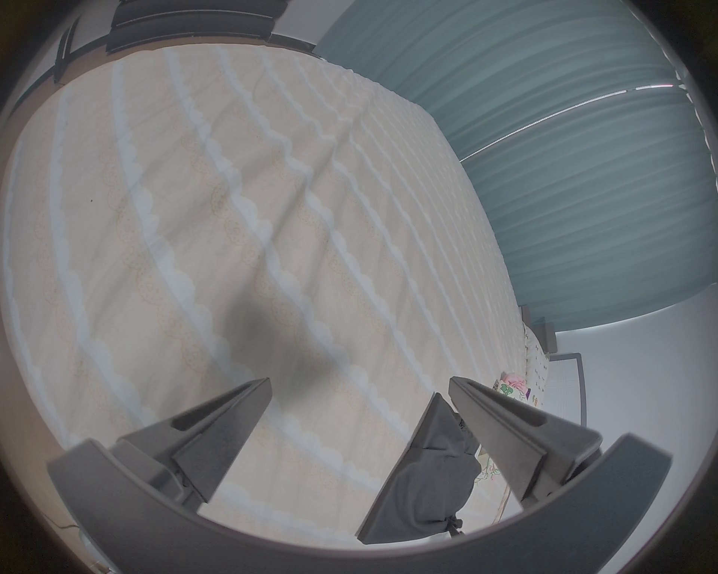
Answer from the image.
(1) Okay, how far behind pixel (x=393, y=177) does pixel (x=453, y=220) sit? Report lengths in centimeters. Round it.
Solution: 16
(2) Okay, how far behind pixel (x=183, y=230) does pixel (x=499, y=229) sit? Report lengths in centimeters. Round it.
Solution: 110
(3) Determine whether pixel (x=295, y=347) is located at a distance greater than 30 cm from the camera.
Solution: No.
